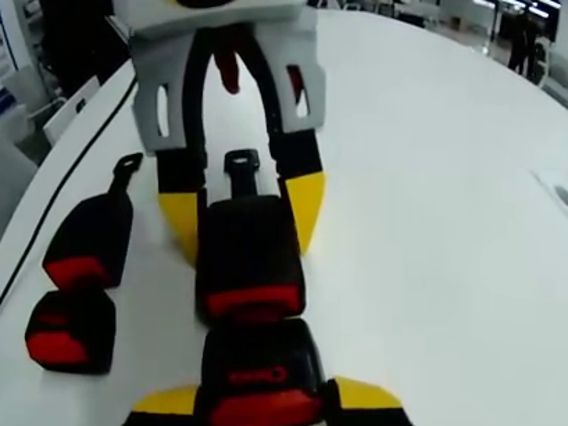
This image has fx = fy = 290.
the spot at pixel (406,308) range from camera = 5.6 inches
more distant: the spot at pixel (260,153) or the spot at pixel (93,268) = the spot at pixel (260,153)
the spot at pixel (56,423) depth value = 3.5 inches
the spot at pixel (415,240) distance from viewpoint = 6.9 inches
